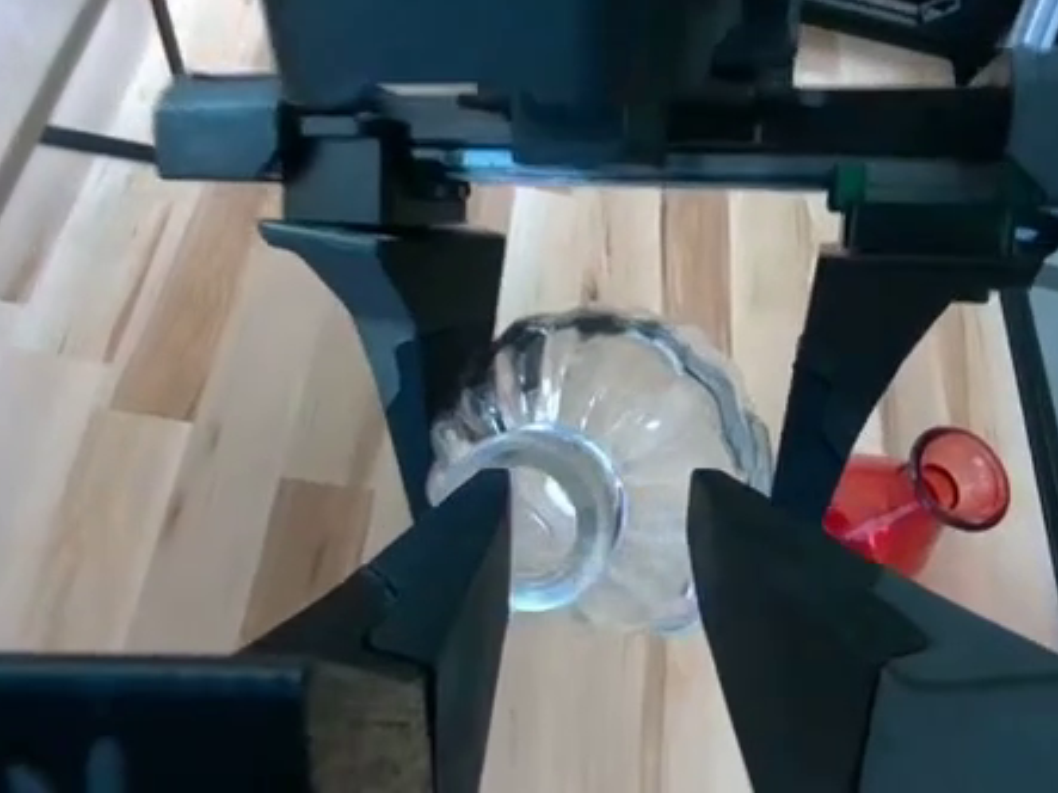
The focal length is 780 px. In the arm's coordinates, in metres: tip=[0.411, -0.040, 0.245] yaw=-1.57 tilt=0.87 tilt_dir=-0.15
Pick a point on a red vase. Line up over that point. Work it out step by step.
Red vase: at (930, 493)
Going straight down, the gripper lands at: (580, 545)
Offset right in the image ≈ 0.182 m
Offset up in the image ≈ 0.074 m
Image right, in the arm's axes = (cos(yaw), sin(yaw)) = (cos(-1.57), sin(-1.57)) = (0.001, -1.000)
Image up, in the arm's axes = (-sin(yaw), cos(yaw)) = (1.000, 0.001)
Move = offset right * image right + offset up * image up = 0.182 * (0.001, -1.000) + 0.074 * (1.000, 0.001) = (0.074, -0.182) m
Goal = tip + move = (0.411, -0.040) + (0.074, -0.182) = (0.485, -0.222) m
Distance to move = sqrt(0.074^2 + (-0.182)^2) = 0.196 m
Lined up already (within 0.02 m)? 0.196 >= 0.02, so no
